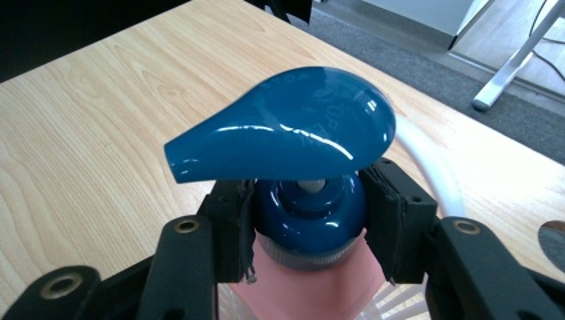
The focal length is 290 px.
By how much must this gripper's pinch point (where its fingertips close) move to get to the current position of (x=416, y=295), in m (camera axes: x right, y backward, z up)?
(0.087, -0.092, -0.090)

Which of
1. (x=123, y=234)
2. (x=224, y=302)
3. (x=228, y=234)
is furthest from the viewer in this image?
(x=123, y=234)

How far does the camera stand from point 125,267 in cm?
22.2

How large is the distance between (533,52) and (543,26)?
1.180 ft

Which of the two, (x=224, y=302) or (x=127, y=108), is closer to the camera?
(x=224, y=302)

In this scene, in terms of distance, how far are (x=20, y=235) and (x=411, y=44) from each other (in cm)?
164.4

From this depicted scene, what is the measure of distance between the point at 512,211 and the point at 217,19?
427mm

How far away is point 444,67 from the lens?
1.365 m

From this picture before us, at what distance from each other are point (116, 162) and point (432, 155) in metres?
0.275

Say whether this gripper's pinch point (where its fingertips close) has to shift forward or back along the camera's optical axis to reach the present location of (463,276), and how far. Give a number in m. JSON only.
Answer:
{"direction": "back", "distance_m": 0.060}

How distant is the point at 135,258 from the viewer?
0.740ft

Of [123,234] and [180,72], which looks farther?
[180,72]

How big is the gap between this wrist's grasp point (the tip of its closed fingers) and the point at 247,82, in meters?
0.259

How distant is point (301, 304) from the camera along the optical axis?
3.44 inches

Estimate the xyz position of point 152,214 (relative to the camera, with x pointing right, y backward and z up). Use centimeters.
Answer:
(-11.1, -24.7, -4.7)

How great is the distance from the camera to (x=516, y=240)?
0.234 m

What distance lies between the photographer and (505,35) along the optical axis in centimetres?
148.9

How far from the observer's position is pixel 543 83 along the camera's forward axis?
129.4 centimetres

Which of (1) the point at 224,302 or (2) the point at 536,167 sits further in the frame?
(2) the point at 536,167

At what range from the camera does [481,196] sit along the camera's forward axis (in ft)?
0.845

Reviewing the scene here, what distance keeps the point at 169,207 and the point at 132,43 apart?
0.268m

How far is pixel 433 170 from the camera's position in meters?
0.102

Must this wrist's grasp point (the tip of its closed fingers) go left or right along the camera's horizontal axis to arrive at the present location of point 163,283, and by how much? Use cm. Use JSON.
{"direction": "left", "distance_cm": 2.9}

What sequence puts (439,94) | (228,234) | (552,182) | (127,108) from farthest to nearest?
1. (439,94)
2. (127,108)
3. (552,182)
4. (228,234)

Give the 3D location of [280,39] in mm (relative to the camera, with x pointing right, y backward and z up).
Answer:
(-2, -398, 166)

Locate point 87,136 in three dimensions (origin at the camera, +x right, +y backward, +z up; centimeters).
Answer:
(-20.1, -29.7, 2.4)

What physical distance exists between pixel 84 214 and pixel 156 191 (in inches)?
2.40
